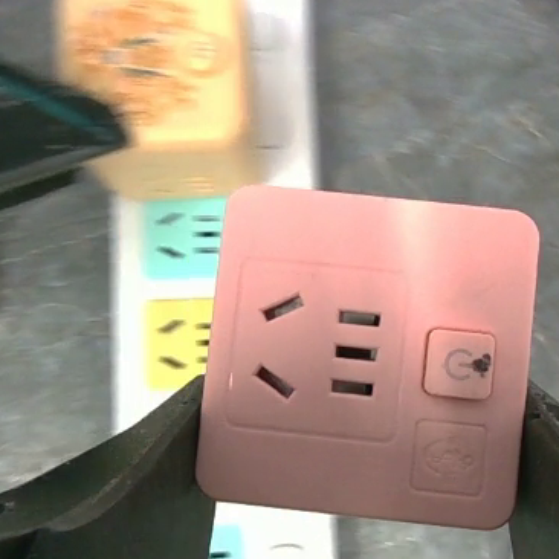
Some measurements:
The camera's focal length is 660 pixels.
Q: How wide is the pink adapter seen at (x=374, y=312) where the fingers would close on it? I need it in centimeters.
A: ~5.8 cm.
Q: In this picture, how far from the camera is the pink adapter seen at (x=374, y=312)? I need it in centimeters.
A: ~12.0 cm.
